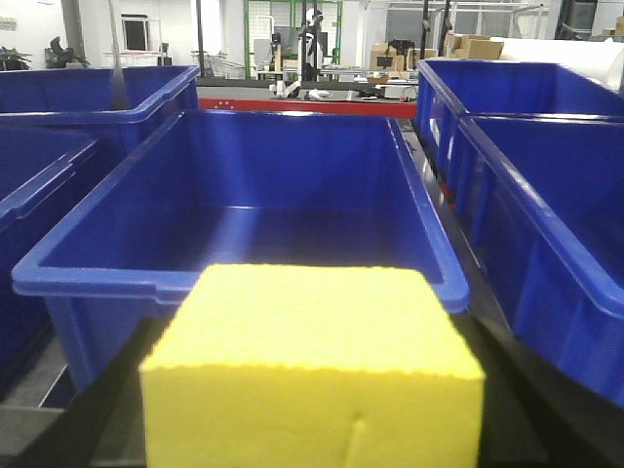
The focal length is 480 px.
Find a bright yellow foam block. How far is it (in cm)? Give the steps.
Pixel: (283, 366)
Endpoints: (141, 366), (479, 366)
Apparent size = 479 - 141 = 338 px
Physical size: about 5.0 cm
Depth = focal length * physical size / apparent size = 480 * 5.0 / 338 = 7.1 cm
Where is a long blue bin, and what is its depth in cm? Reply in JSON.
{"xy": [215, 190], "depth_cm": 81.4}
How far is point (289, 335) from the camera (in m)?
0.077
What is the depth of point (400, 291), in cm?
9.7
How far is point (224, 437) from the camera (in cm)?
7.2
